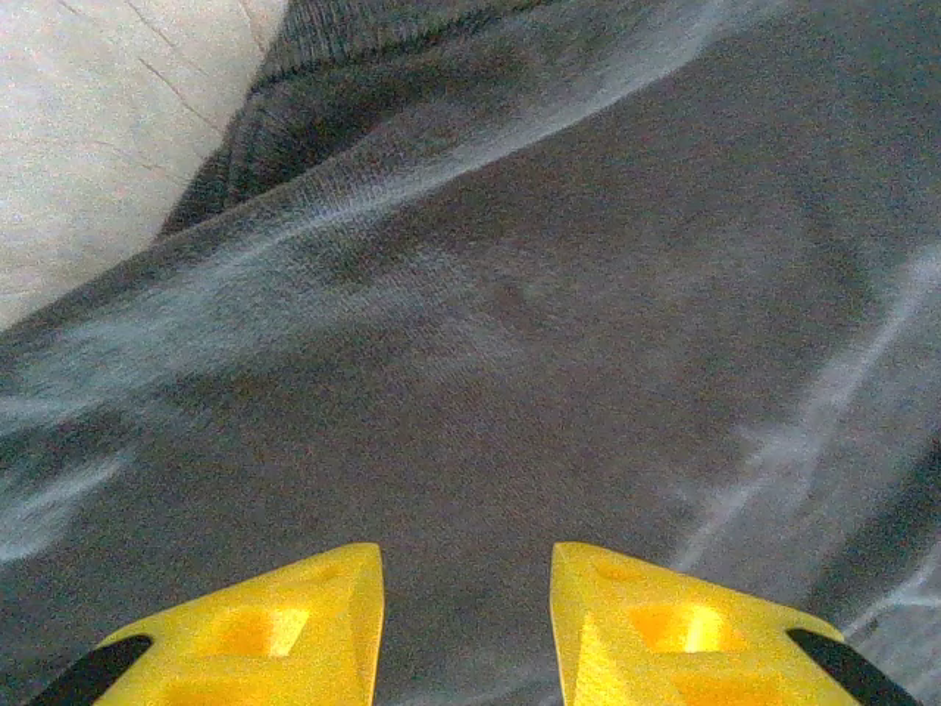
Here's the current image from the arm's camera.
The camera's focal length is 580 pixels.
What is the current distance between the fingertips and the dark fabric seen at [513, 294]? Answer in millimeters. Answer in JSON.
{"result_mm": 61}
